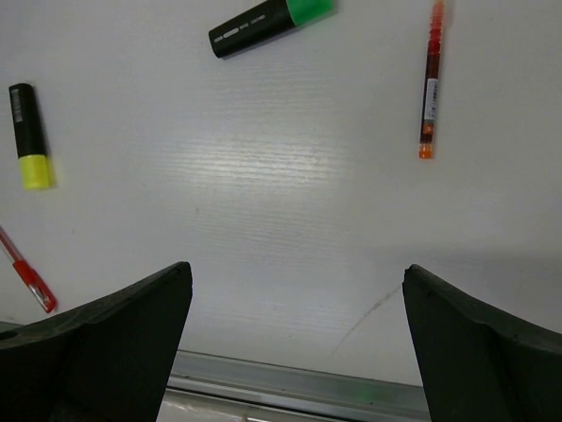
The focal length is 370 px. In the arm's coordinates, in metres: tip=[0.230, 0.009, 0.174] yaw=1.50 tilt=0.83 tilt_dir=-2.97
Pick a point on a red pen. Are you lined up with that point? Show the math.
Red pen: at (32, 279)
Where the gripper would land if lowered straight down: (355, 234)
Error right in the picture ≈ -0.345 m
Error up in the picture ≈ -0.057 m
Picture right, in the arm's axes = (cos(yaw), sin(yaw)) = (cos(1.50), sin(1.50)) = (0.071, 0.997)
Picture up, in the arm's axes = (-sin(yaw), cos(yaw)) = (-0.997, 0.071)
Move = error right × picture right + error up × picture up = -0.345 × (0.071, 0.997) + (-0.057) × (-0.997, 0.071) = (0.032, -0.348) m
Goal = tip + move = (0.230, 0.009) + (0.032, -0.348) = (0.262, -0.339) m
Distance to move = √(0.032² + (-0.348)²) = 0.349 m
Lined up (within 0.02 m)? 0.349 ≥ 0.02, so no
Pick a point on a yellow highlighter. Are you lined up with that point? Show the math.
Yellow highlighter: at (32, 153)
Where the gripper would land if lowered straight down: (355, 234)
Error right in the picture ≈ -0.320 m
Error up in the picture ≈ 0.075 m
Picture right, in the arm's axes = (cos(yaw), sin(yaw)) = (cos(1.50), sin(1.50)) = (0.071, 0.997)
Picture up, in the arm's axes = (-sin(yaw), cos(yaw)) = (-0.997, 0.071)
Move = error right × picture right + error up × picture up = -0.320 × (0.071, 0.997) + 0.075 × (-0.997, 0.071) = (-0.097, -0.314) m
Goal = tip + move = (0.230, 0.009) + (-0.097, -0.314) = (0.133, -0.305) m
Distance to move = √((-0.097)² + (-0.314)²) = 0.329 m
Lined up (within 0.02 m)? 0.329 ≥ 0.02, so no
